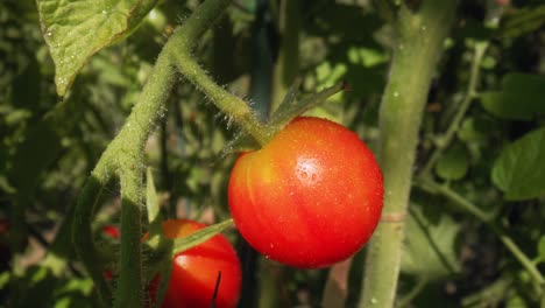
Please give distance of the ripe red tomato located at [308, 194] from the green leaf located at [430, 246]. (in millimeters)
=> 163
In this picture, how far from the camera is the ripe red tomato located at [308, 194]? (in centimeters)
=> 29.4
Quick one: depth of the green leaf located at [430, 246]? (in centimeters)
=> 44.6
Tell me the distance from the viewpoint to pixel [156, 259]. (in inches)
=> 12.4
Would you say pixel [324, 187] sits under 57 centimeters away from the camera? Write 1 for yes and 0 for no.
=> 1
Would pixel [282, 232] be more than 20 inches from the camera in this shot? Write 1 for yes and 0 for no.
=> 0
